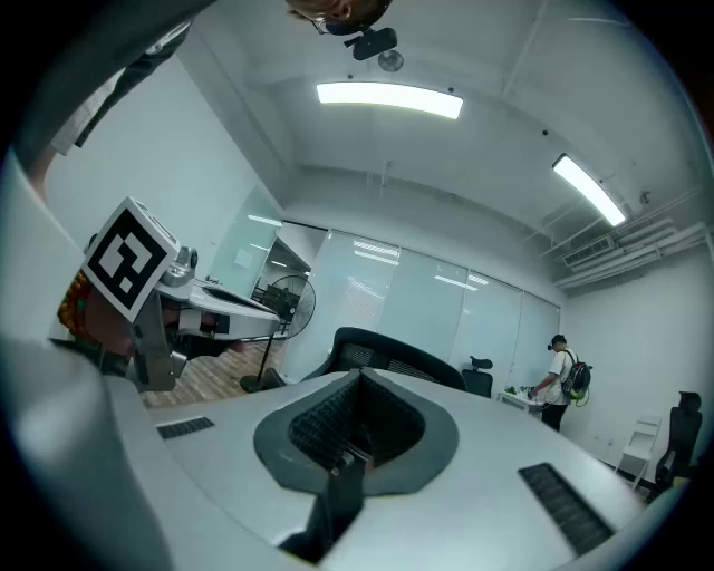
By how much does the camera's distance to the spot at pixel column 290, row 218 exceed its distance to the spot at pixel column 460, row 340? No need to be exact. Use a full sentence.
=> Relative to the spot at pixel column 460, row 340, the spot at pixel column 290, row 218 is further back by 0.5 m.
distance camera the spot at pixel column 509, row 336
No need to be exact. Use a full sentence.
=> Measured from the camera, the spot at pixel column 509, row 336 is 1.9 m away.
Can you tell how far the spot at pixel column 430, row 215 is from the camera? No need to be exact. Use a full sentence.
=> The spot at pixel column 430, row 215 is at a depth of 2.3 m.
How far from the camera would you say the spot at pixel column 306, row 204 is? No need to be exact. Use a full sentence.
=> Relative to the camera, the spot at pixel column 306, row 204 sits at a depth of 2.5 m.
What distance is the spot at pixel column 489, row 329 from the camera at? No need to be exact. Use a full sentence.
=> The camera sees the spot at pixel column 489, row 329 at a depth of 2.0 m.
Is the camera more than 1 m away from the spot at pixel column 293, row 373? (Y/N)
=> Y
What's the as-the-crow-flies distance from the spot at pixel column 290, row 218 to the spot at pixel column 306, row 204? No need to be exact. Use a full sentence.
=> From the spot at pixel column 290, row 218 to the spot at pixel column 306, row 204 it is 0.3 m.
